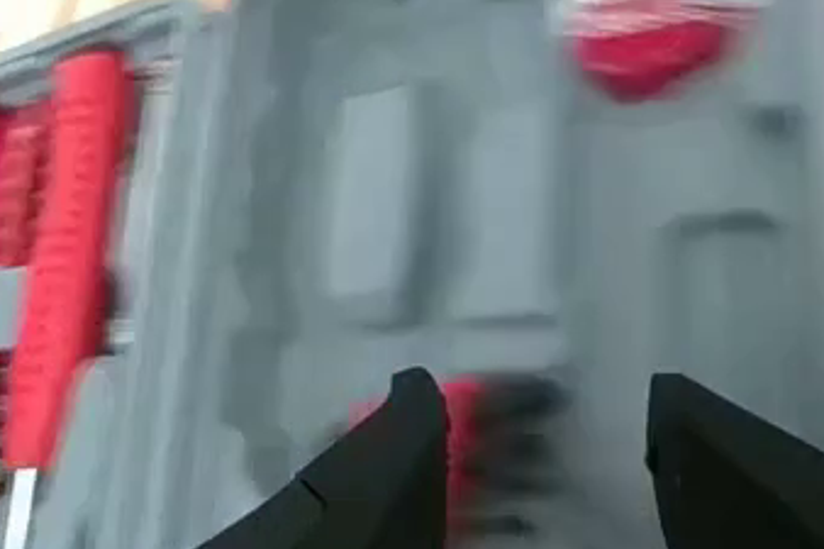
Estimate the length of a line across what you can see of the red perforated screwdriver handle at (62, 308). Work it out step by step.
Physical size ≈ 10.1 cm
Opposite edges: (39, 466), (100, 51)
Apparent size = √((100 − 39)² + (466 − 51)²) = 419 px
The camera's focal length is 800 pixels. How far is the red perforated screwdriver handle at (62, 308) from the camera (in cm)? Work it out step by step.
Distance = focal length × physical size ÷ apparent size = 800 × 10.1 ÷ 419 = 19.3 cm
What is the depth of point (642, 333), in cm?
12.5
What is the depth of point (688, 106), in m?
0.13
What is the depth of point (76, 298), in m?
0.18
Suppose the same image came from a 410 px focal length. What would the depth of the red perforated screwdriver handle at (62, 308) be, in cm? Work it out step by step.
Distance = focal length × physical size ÷ apparent size = 410 × 10.1 ÷ 419 = 9.9 cm
